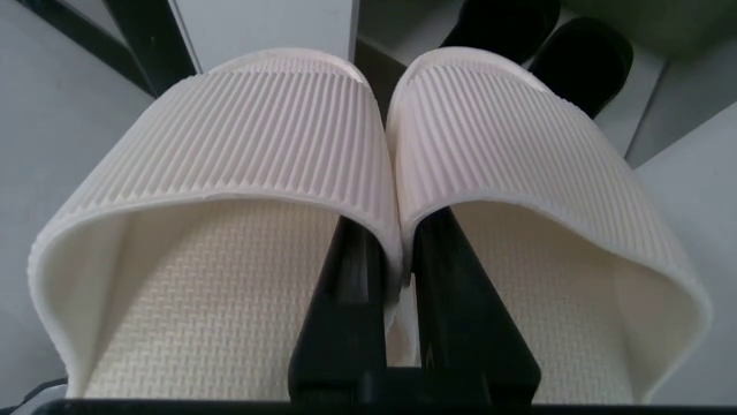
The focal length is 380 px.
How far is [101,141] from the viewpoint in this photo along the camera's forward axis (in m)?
0.730

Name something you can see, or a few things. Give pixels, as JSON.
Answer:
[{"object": "black slippers", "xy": [585, 67]}]

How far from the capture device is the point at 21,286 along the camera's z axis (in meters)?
0.606
